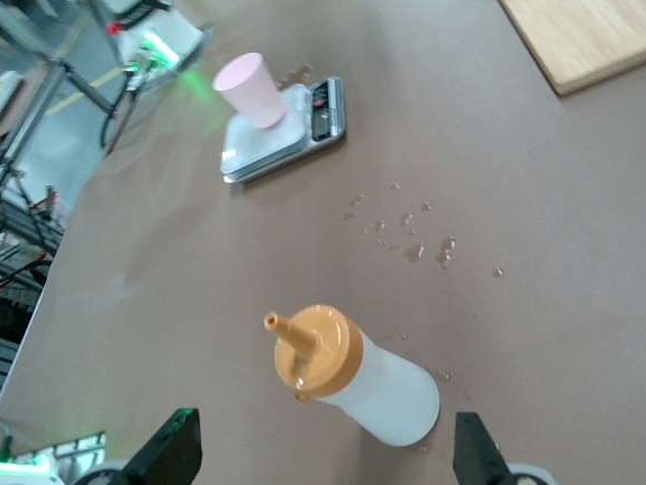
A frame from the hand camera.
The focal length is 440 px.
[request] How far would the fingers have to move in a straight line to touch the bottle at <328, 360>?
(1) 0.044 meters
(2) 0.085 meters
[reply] (2) 0.085 meters
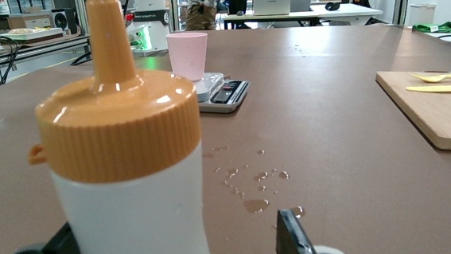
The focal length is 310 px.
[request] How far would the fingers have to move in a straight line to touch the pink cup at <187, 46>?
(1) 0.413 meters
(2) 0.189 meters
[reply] (1) 0.413 meters
